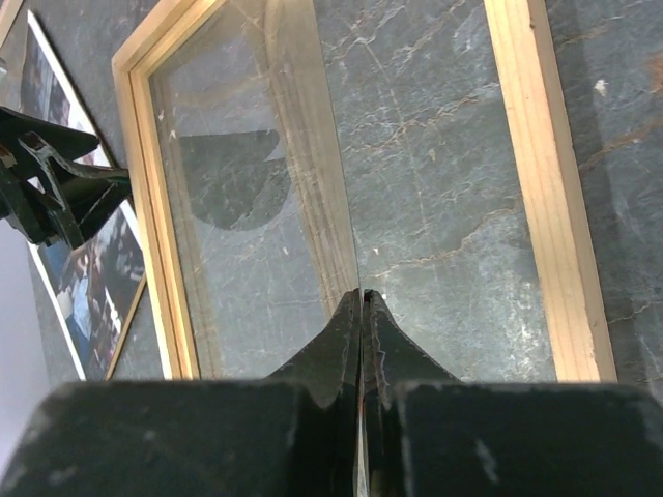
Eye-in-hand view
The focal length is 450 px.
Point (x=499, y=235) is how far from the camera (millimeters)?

183 mm

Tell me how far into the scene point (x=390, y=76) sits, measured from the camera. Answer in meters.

0.214 m

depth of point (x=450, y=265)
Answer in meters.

0.202 m

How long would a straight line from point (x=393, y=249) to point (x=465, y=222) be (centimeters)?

4.2 cm

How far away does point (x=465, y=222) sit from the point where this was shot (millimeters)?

194 mm

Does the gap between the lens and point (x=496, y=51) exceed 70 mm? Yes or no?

yes

